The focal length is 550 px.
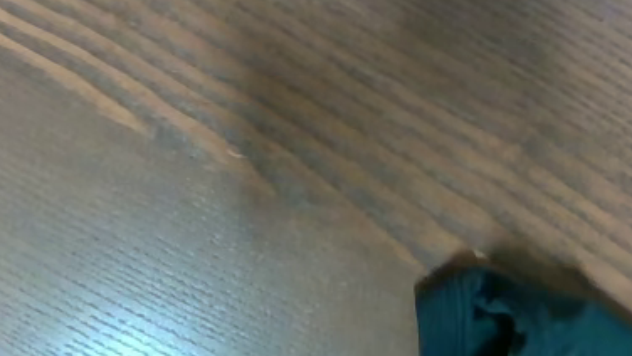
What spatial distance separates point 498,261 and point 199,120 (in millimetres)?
150

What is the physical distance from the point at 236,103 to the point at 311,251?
7.4 centimetres

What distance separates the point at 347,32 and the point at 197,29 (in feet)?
0.22

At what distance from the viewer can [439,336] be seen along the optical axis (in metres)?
0.24

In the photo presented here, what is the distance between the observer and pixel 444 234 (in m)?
0.25

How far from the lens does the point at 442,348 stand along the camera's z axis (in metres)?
0.24

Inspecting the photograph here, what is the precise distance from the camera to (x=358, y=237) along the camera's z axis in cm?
24.6

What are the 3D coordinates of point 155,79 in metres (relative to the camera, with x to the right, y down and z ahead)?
(-0.071, -0.043, 0.241)

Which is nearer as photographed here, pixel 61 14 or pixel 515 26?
pixel 61 14

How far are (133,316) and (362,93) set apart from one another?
142mm

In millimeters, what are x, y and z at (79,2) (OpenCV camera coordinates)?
(-104, -77, 239)

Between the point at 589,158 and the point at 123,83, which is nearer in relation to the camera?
the point at 123,83

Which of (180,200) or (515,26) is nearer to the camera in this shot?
(180,200)

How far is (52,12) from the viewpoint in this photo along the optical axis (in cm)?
23.8

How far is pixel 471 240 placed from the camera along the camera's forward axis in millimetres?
251

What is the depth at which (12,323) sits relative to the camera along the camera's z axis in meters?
0.23

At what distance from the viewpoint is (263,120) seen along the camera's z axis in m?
0.24

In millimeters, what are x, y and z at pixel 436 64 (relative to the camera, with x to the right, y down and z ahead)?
(54, -51, 255)

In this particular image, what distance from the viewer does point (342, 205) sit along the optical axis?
246 millimetres

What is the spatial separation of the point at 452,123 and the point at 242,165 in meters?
0.10

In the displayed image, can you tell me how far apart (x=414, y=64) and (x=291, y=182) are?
0.252 feet
